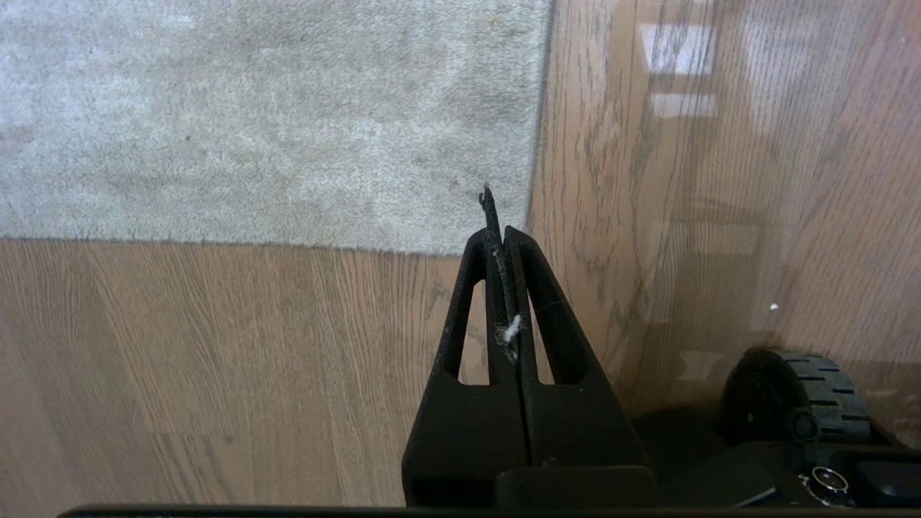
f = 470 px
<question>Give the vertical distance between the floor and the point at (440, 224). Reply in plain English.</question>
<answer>It's 2.6cm up.</answer>
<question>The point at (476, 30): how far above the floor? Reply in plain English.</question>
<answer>Its height is 1.5cm.</answer>
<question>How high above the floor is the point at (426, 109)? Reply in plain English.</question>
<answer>It's 1.8cm up.</answer>
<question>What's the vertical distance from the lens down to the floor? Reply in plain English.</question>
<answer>It's 46.6cm up.</answer>
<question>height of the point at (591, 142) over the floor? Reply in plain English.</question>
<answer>It's 0.0cm up.</answer>
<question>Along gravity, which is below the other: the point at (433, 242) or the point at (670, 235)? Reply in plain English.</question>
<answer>The point at (670, 235) is lower.</answer>
